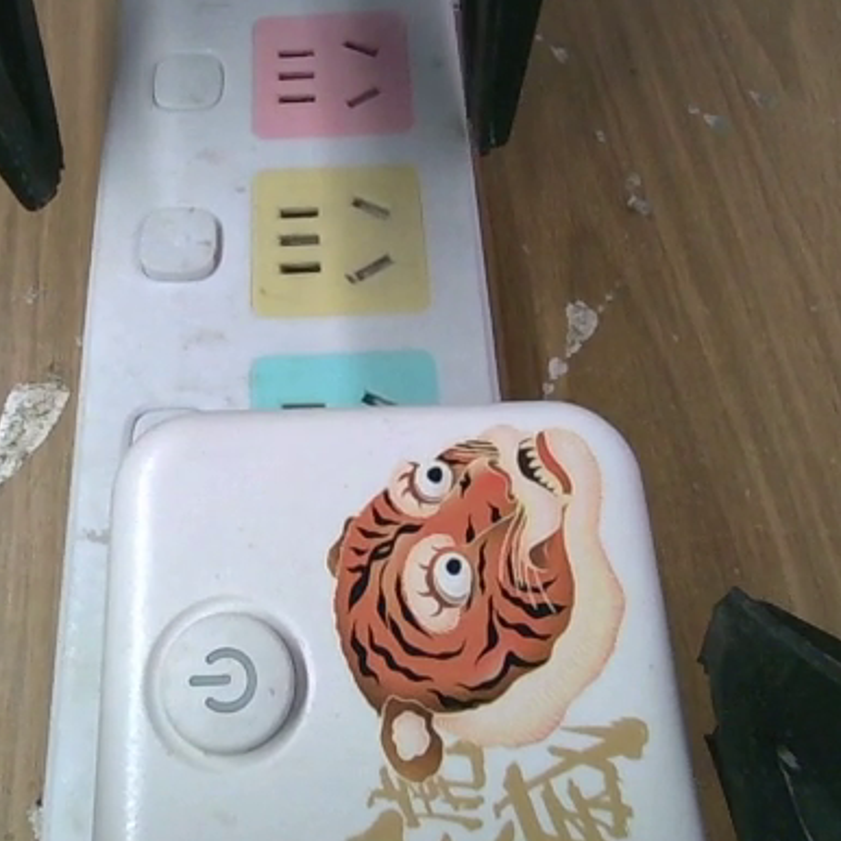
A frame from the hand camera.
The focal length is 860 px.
Where should a robot be, right or left of the power button seen at [229, 665], to push it away from the side edge of the picture it's nearest? Answer: left
If this photo were rotated 180 degrees, which would then sit nearer the top edge, the socket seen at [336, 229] or the power button seen at [229, 665]? Answer: the power button
Would an on-camera flash light the power button seen at [229, 665] less strongly than the socket? Answer: no
